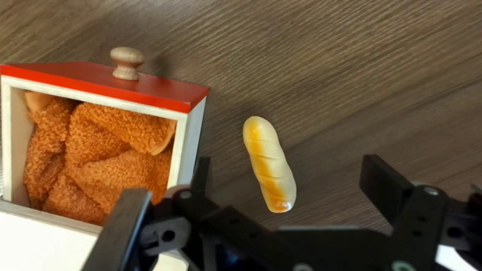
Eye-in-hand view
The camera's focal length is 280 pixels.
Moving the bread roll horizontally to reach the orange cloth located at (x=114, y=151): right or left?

left

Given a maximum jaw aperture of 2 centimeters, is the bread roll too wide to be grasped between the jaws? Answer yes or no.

yes

